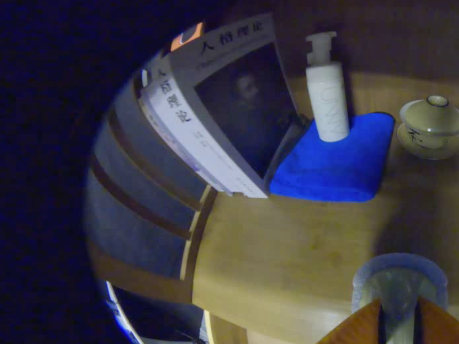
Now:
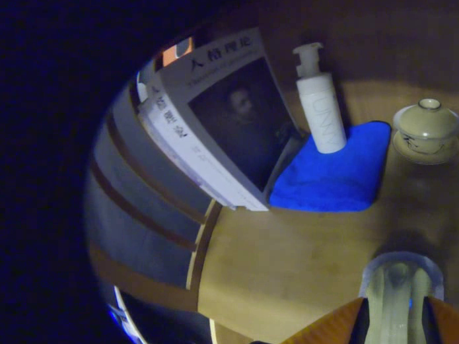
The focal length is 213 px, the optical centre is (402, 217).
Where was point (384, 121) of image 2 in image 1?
[387, 113]
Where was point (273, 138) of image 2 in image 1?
[274, 125]
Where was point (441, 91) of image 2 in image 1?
[447, 88]
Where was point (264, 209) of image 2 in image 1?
[263, 196]
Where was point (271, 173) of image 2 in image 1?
[271, 160]
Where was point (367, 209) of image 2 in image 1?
[370, 200]
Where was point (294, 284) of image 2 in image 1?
[294, 273]
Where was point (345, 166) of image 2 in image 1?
[348, 155]
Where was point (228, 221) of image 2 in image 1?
[224, 208]
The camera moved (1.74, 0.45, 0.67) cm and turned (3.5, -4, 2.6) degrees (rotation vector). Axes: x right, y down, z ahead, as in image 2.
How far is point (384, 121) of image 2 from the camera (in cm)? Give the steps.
Match in image 1: (387, 113)
Lens distortion: too large to triangulate
Depth by eye ≈ 27.6 cm
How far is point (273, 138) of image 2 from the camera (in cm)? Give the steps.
Match in image 1: (274, 125)
Lens distortion: too large to triangulate
Depth by eye ≈ 23.7 cm
